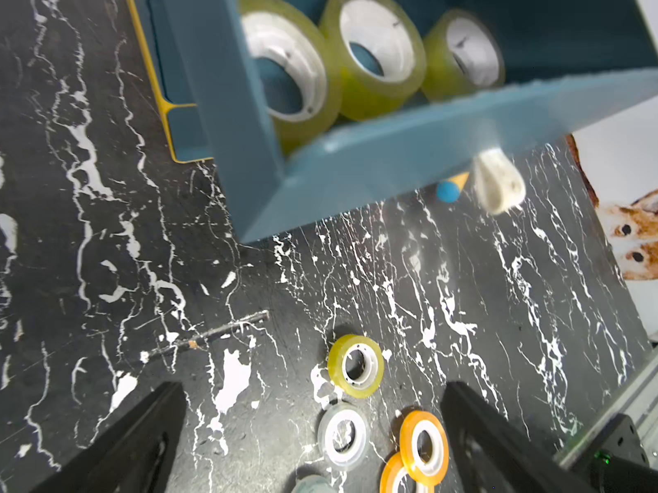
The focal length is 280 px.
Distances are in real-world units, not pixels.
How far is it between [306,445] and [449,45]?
274mm

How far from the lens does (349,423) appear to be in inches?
9.83

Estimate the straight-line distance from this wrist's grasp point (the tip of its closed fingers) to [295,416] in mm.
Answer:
161

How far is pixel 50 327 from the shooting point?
0.177 meters

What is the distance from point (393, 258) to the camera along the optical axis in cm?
30.6

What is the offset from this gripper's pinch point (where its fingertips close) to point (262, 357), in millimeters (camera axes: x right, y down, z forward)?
(-51, 38, 133)

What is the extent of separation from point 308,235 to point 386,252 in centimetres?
9.1

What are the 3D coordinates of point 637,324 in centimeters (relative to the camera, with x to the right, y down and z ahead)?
(51.0, 12.1, 48.7)

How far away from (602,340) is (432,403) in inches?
13.27

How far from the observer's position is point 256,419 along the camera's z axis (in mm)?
219

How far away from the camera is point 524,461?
0.226 ft

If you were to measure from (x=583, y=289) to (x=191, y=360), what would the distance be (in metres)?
0.549

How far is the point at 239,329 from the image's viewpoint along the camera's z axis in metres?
0.226

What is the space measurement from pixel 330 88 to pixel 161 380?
0.702ft

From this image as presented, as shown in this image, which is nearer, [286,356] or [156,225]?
[156,225]

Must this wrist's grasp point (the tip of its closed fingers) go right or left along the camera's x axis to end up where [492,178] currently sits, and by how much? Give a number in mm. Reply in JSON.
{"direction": "right", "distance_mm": 64}

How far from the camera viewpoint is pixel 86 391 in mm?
178

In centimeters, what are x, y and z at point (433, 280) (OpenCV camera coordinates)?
(11.8, 3.6, 32.3)

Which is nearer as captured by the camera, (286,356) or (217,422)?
(217,422)

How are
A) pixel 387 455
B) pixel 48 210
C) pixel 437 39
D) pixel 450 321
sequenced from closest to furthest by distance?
pixel 437 39
pixel 48 210
pixel 387 455
pixel 450 321

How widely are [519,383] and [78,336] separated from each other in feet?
1.454

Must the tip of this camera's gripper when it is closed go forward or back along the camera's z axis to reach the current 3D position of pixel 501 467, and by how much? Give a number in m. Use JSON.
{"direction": "back", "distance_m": 0.019}

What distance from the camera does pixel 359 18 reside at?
0.116m

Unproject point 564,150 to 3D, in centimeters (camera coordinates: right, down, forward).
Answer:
(41.7, -16.1, 50.9)

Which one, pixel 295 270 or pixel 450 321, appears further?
pixel 450 321

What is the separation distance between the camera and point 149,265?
208mm

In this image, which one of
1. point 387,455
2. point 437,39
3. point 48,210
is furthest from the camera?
point 387,455
